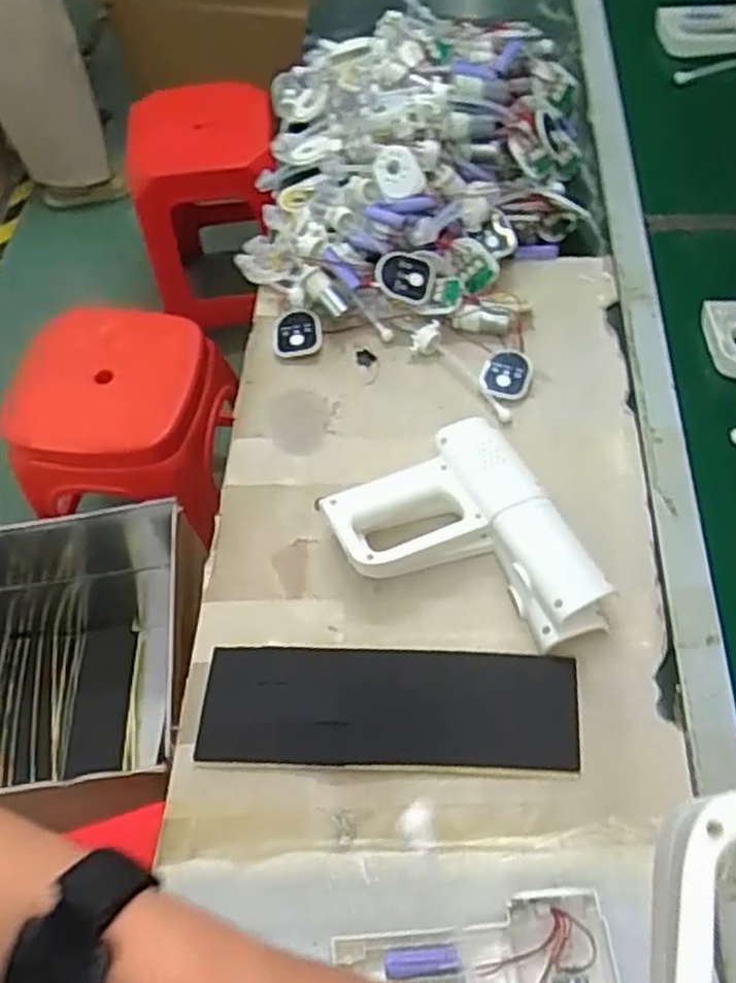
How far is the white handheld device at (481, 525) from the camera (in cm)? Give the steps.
Endpoints: (443, 427), (589, 634)
Physical span ≈ 21.6 cm
Span in pixels = √((589 − 443)² + (634 − 427)²) = 253 px
Focal length ≈ 790 px
Distance = focal length × physical span / span in pixels = 790 × 21.6 / 253 = 67.4 cm
